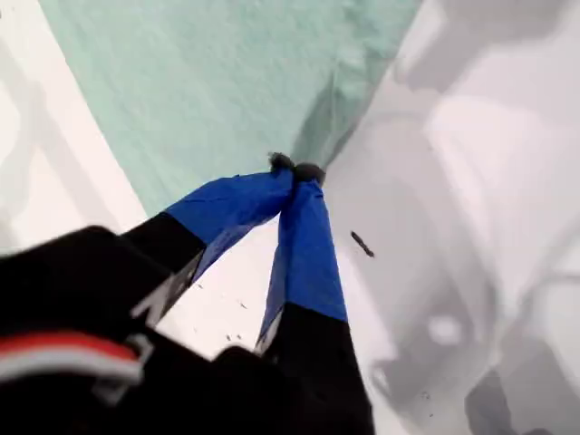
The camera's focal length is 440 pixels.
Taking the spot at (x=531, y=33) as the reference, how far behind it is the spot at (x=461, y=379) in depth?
6.2 cm

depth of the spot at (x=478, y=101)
19.4 cm

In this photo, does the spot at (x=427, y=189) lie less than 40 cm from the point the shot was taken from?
Yes

